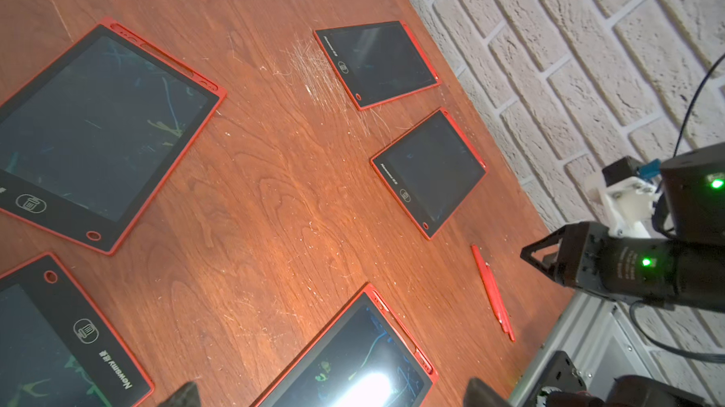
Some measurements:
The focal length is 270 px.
<question>Left or right of the claw is the red stylus at <489, 280>?
A) left
B) right</question>
<answer>B</answer>
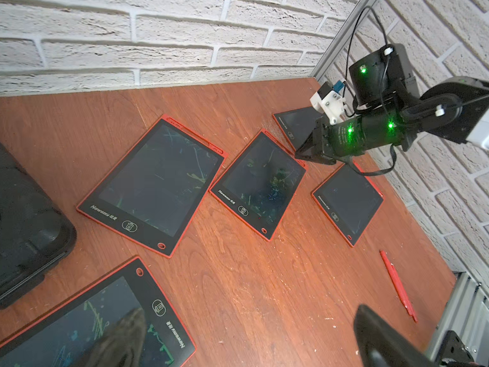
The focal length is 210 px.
<question>Left or right of the claw is the tablet at <145, 200>?
A) left
B) right</question>
<answer>A</answer>
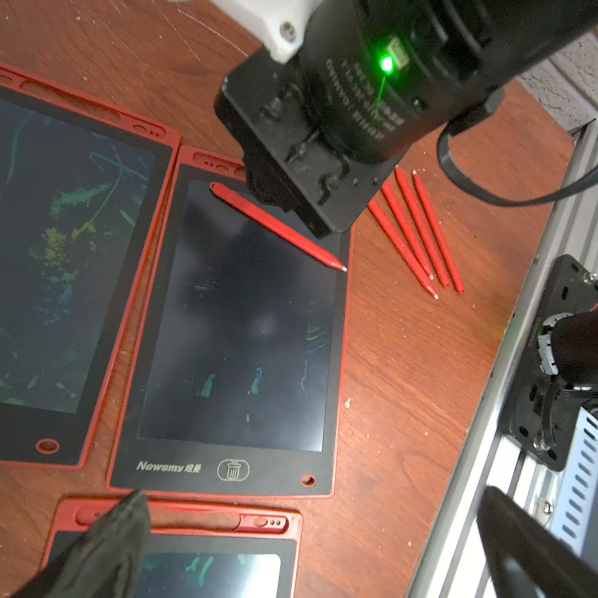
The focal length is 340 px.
<question>Left or right of the claw is the red stylus at <219, 190>?
A) right
B) left</question>
<answer>B</answer>
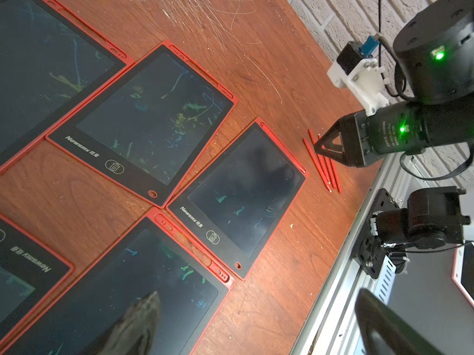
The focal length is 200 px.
<question>Left or right of the claw is the writing tablet at <140, 133>?
A) left
B) right</question>
<answer>A</answer>
